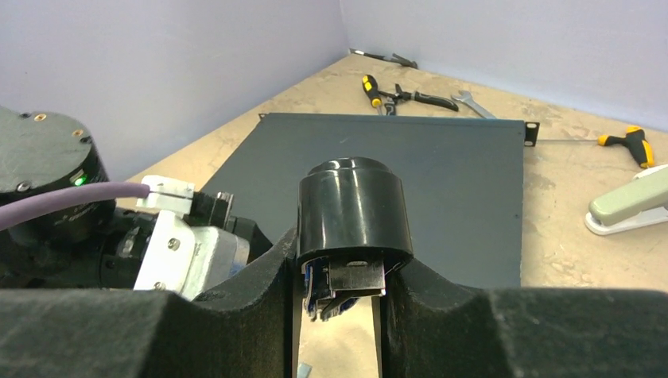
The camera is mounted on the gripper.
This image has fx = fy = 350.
The surface at 85,98 is how far from the camera?
Options: 62.2 centimetres | 41.5 centimetres
62.2 centimetres
Measure the straight-line distance from the surface at 121,260 to the surface at 415,63.
Options: 148.9 centimetres | 73.0 centimetres | 35.8 centimetres
73.0 centimetres
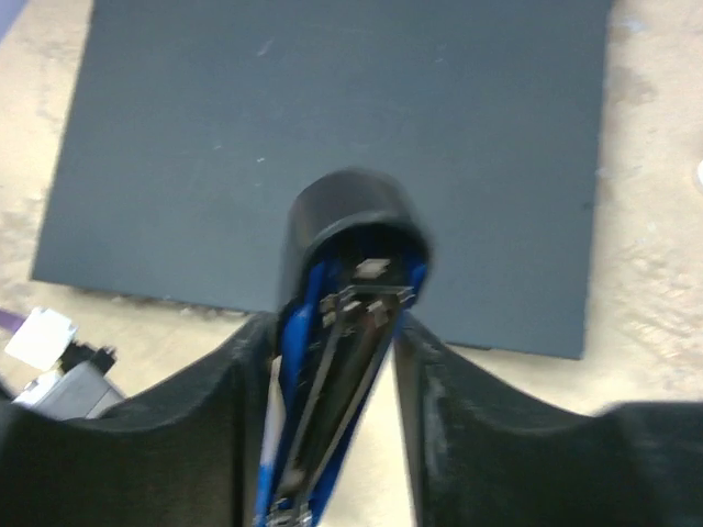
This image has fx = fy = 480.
The surface at 348,184 is how far from the camera?
Options: 9.9 centimetres | 5.4 centimetres | 2.9 centimetres
9.9 centimetres
Measure the straight-line distance from the surface at 258,429 to the surface at 266,204.
Options: 9.0 centimetres | 15.7 centimetres | 27.2 centimetres
27.2 centimetres
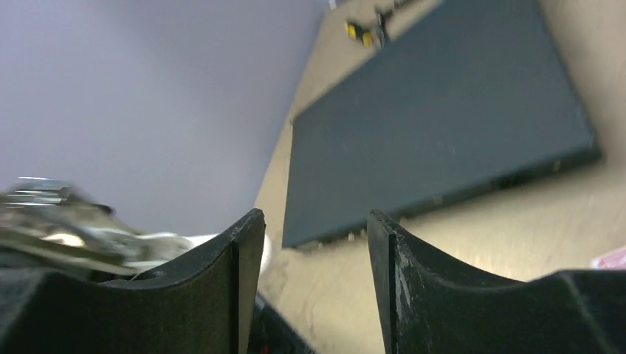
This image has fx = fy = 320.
The surface at 204,57 is how far from the camera?
Options: 39.7 centimetres | 74.2 centimetres | 21.3 centimetres
74.2 centimetres
Measure the straight-line distance from the surface at 573,68 to the surface at 285,55.
Options: 67.1 centimetres | 43.6 centimetres
67.1 centimetres
